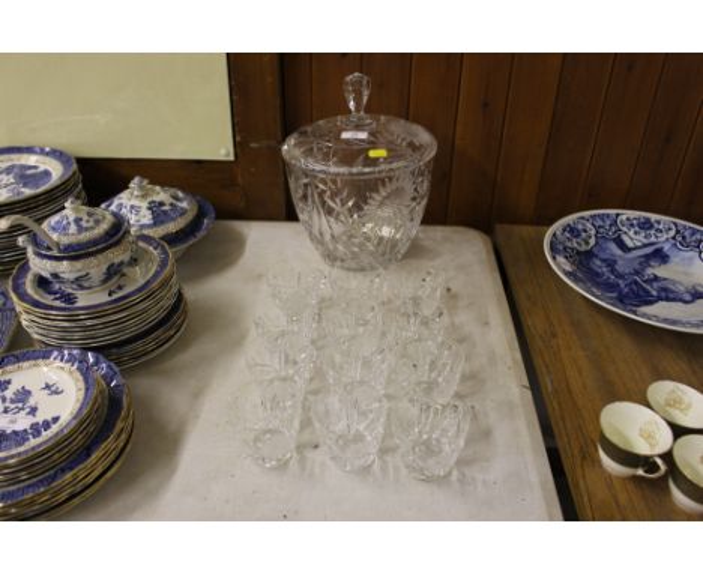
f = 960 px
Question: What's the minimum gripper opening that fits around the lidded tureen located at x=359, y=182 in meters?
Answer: 0.21 m wide.

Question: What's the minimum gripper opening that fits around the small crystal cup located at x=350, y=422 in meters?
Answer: 0.08 m wide.

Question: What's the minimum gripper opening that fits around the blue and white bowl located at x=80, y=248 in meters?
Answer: 0.14 m wide.

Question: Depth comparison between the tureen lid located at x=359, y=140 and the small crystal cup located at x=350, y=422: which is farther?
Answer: The tureen lid, I'd say.

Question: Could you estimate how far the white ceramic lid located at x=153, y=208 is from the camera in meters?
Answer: Somewhere near 1.44 m.

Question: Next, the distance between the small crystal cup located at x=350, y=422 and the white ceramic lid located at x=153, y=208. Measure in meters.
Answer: I get 0.49 m.

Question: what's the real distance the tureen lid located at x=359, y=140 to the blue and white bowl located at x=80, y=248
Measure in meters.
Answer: roughly 0.46 m

